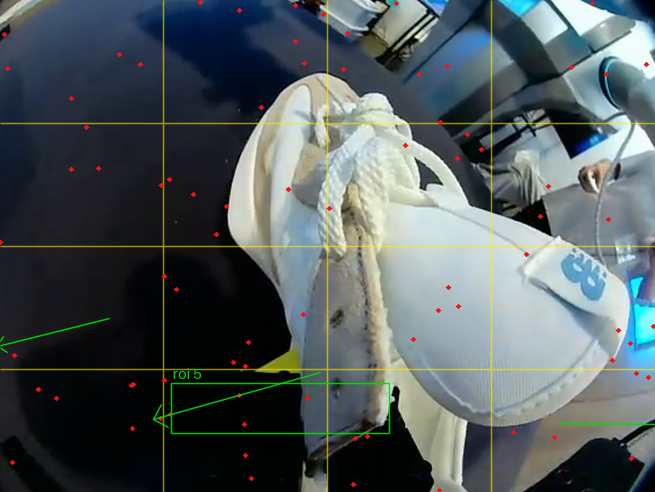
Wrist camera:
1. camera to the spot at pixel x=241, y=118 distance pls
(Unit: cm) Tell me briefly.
The spot at pixel x=241, y=118 sits about 21.3 cm away.
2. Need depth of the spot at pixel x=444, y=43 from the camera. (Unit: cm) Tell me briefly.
49.2 cm or so.
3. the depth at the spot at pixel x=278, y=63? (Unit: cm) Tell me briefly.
Its depth is about 25.8 cm.
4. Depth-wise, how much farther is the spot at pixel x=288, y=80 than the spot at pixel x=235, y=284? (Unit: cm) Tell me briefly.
8.1 cm, approximately.
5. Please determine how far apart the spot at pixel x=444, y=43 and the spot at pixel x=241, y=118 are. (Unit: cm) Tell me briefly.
Straight line: 66.7 cm.
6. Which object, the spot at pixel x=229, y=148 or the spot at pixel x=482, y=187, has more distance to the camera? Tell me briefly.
The more distant is the spot at pixel x=482, y=187.
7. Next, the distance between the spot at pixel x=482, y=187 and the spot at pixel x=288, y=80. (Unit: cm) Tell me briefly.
Best guess: 37.0 cm.
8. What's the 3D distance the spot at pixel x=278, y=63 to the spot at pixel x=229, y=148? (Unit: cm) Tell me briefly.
Just about 15.7 cm.
